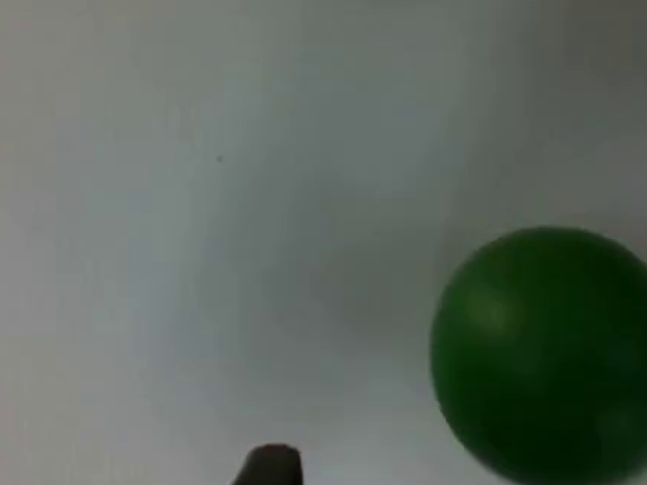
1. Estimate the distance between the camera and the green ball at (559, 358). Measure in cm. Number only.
14
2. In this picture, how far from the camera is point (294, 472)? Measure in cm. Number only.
11
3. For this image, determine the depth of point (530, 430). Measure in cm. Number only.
14
